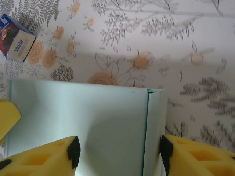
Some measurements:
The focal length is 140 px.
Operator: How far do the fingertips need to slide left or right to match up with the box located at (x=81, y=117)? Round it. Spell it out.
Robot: left by three centimetres
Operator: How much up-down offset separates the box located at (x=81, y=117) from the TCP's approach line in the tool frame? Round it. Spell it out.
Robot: up by one centimetre
